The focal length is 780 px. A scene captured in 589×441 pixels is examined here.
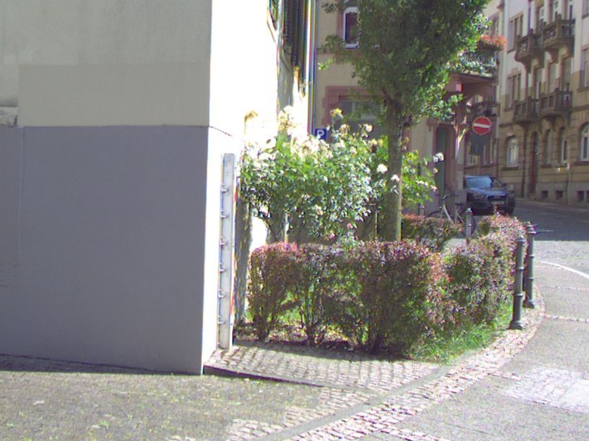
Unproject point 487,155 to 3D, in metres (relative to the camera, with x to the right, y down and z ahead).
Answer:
(12.17, -4.16, 54.54)

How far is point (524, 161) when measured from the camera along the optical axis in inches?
1893

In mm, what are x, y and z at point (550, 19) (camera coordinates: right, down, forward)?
(12786, -10027, 43557)

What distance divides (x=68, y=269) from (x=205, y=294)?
103 cm

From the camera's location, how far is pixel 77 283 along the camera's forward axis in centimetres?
559

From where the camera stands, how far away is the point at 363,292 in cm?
654

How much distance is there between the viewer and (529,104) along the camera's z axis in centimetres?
4562

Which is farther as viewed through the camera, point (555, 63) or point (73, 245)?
point (555, 63)

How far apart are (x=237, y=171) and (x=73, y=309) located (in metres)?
1.73

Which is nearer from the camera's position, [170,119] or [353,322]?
[170,119]

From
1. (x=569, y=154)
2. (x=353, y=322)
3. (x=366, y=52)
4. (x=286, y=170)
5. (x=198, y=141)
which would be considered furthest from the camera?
(x=569, y=154)

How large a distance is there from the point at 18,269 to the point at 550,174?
42227 millimetres

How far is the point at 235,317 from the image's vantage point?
7022 mm

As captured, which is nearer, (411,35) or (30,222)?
(30,222)

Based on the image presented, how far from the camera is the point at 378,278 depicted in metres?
6.53

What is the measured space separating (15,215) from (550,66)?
4337cm

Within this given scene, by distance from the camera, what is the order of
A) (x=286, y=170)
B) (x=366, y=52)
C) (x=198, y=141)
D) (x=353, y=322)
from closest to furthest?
(x=198, y=141), (x=353, y=322), (x=286, y=170), (x=366, y=52)

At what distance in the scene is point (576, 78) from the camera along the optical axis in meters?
42.2

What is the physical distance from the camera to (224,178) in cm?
633

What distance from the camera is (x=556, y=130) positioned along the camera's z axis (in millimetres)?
44583

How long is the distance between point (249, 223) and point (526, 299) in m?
4.06

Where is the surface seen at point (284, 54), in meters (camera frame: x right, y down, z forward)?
(-0.17, -2.16, 10.70)

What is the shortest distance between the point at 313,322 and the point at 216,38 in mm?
2523
